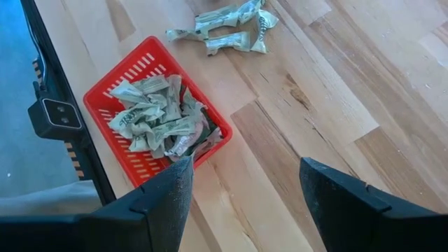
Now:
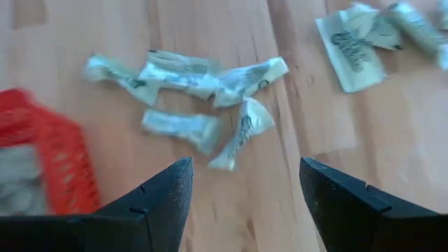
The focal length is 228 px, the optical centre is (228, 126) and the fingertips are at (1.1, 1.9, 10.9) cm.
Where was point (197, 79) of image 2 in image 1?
[226, 15]
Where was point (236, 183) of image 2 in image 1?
[271, 58]
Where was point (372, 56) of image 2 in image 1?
out of view
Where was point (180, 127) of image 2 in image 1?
[228, 40]
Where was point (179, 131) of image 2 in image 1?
[227, 43]
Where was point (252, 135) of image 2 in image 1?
[268, 28]
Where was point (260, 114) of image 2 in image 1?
[268, 16]
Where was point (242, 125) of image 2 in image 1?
[260, 23]
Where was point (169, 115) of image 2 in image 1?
[219, 39]
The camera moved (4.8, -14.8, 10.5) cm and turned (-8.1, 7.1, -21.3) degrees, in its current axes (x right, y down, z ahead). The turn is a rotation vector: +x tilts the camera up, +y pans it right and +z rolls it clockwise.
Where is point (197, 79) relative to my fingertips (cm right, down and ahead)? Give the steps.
Match in image 1: (226, 15)
Lens distortion: small
Corrected for the turn = (226, 15) rotated by (8.1, -7.1, 21.3) degrees = (247, -25)
Shift in y = -25 - 79 = -104 px
Pixels from centre = -25 - 126 = -151 px
Depth = (focal length * move down - pixels from centre * move ahead) / shift = (228 * (-14.8) - (-151) * 10.5) / (-104) = (-3374.4 - (-1585.5)) / (-104) = -1788.9 / (-104) = 17.2 cm
Right of the camera = (x - centre x) * depth / focal length = (197 - 228) * 17.2 / 228 = -2.3 cm
Down from the camera = (y - centre y) * depth / focal length = (79 - 126) * 17.2 / 228 = -3.5 cm
From the fingertips = (right, down, depth) - fingertips = (-2.3, -3.5, 17.2) - (1.1, 1.9, 10.9) = (-3.4, -5.4, 6.3) cm
Between the fingers? no
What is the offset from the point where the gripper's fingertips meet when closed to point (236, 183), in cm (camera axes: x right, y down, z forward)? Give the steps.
Match in image 1: (271, 58)
Lens distortion: small
Corrected for the turn = (271, 58) rotated by (8.1, -7.1, 21.3) degrees = (272, 40)
Shift in y = 40 - 183 = -143 px
Pixels from centre = 40 - 126 = -86 px
Depth = (focal length * move down - pixels from centre * move ahead) / shift = (228 * (-14.8) - (-86) * 10.5) / (-143) = (-3374.4 - (-903)) / (-143) = -2471.4 / (-143) = 17.3 cm
Right of the camera = (x - centre x) * depth / focal length = (236 - 228) * 17.3 / 228 = 0.6 cm
Down from the camera = (y - centre y) * depth / focal length = (183 - 126) * 17.3 / 228 = 4.3 cm
From the fingertips = (right, down, depth) - fingertips = (0.6, 4.3, 17.3) - (1.1, 1.9, 10.9) = (-0.5, 2.4, 6.4) cm
Between the fingers? no
